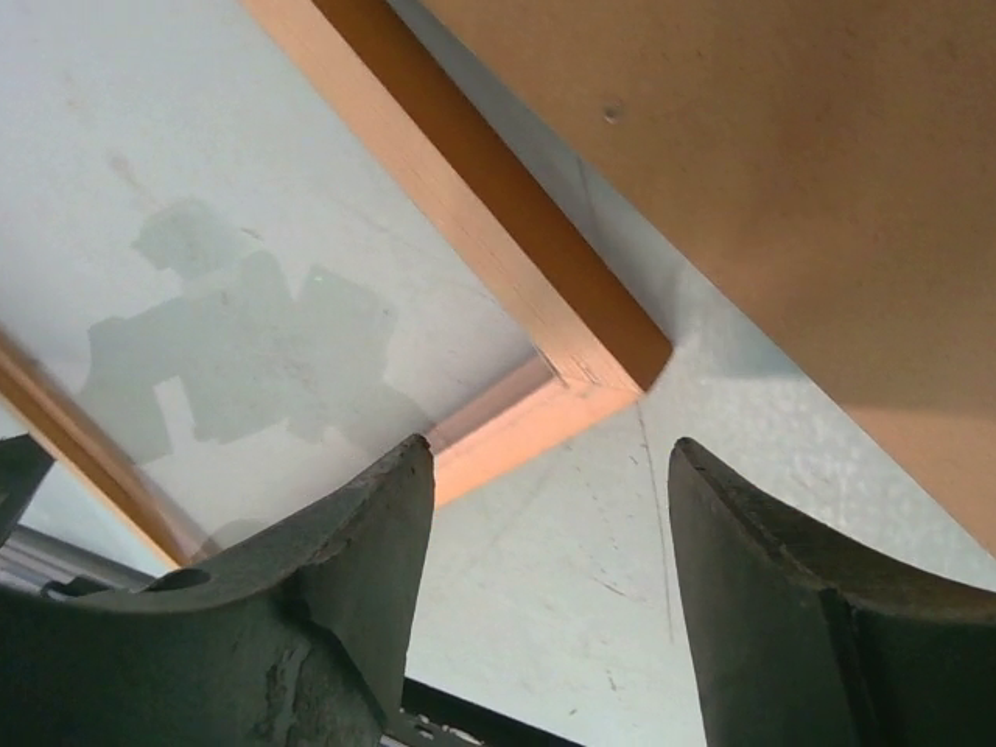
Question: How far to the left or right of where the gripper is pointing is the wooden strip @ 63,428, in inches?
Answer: left 10.4

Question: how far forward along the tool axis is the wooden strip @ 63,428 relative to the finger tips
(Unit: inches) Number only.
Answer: 4.8

